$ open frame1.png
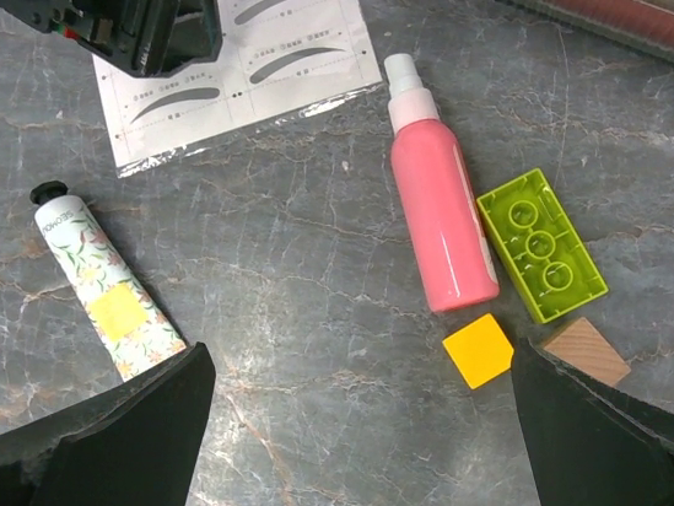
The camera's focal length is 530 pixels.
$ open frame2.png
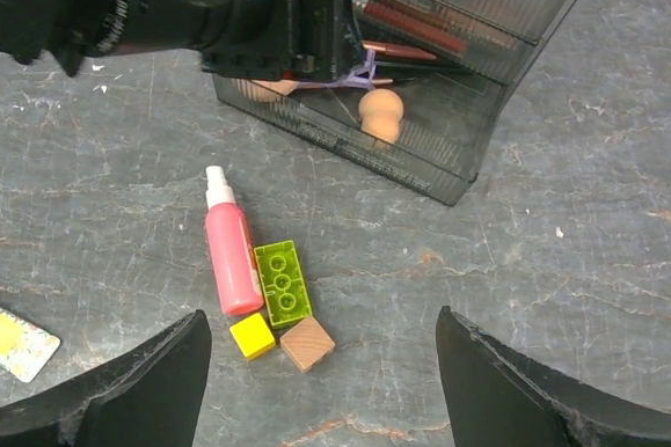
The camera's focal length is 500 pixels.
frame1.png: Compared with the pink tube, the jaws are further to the left in the image.
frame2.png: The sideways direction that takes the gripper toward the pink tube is left.
